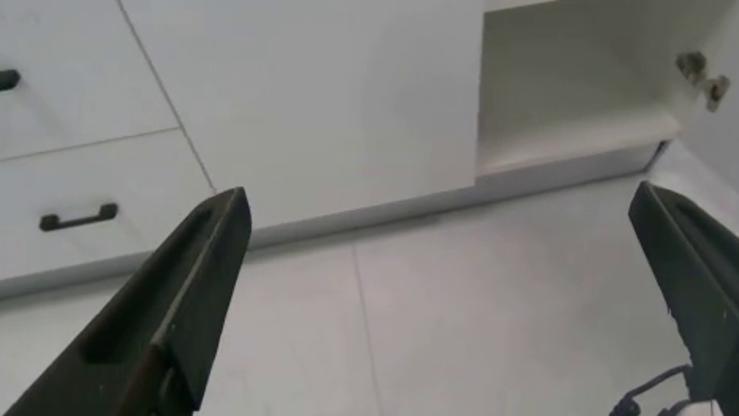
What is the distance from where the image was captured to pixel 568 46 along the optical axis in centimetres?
102.3

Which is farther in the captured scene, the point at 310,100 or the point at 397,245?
the point at 397,245

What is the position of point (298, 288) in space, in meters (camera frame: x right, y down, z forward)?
(-0.116, 0.133, 0.863)

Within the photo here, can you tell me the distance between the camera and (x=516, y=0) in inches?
24.88

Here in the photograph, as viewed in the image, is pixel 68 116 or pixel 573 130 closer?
pixel 68 116

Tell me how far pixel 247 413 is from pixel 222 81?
0.452m

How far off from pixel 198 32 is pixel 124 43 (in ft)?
0.256

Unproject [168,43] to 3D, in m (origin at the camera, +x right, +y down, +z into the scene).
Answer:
(-0.215, -0.177, 0.579)

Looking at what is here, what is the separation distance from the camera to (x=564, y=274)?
0.827 meters

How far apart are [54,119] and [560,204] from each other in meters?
0.775

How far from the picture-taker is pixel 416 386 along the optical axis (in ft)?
2.398

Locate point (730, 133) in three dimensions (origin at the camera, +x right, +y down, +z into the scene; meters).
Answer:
(0.547, -0.114, 0.750)

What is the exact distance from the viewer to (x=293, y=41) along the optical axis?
1.978 feet

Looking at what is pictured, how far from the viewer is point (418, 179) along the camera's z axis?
2.650 feet

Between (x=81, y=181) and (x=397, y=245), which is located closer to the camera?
(x=81, y=181)

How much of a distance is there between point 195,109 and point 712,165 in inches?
30.76

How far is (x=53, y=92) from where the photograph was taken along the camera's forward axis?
1.980 ft

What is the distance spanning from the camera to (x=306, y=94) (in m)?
0.656

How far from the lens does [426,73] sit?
2.184ft

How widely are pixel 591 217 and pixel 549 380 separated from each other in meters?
0.323

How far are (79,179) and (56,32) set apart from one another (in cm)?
21.2
